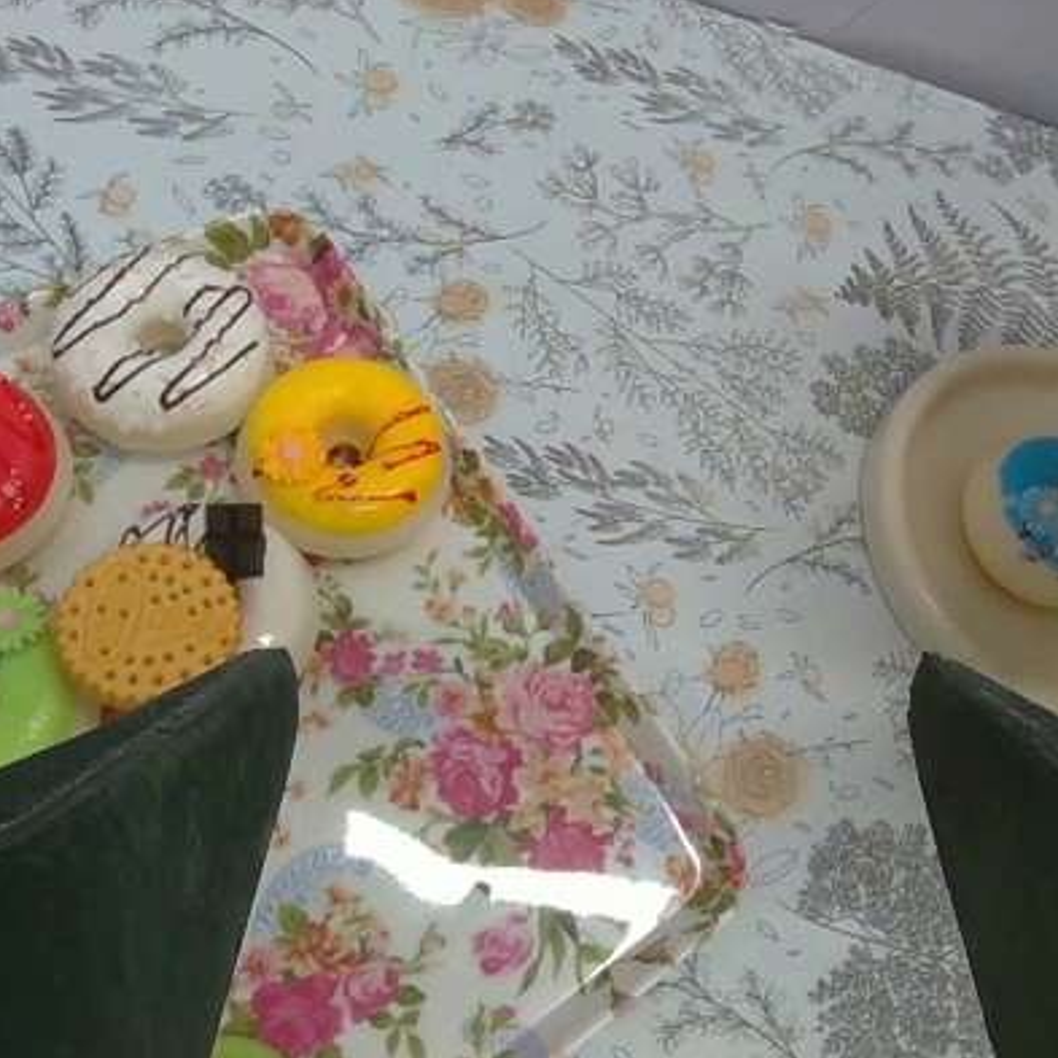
For the blue-iced donut at [1051, 515], the stationary target, which direction must the tray at [448, 932] be moved horizontally in the image?
right
So in this shot, is the tray at [448, 932] right or left of the white donut at [160, 343]?
right
Is the white donut at [160, 343] narrow enough to fit between the fingers when they open to 3cm?
nope
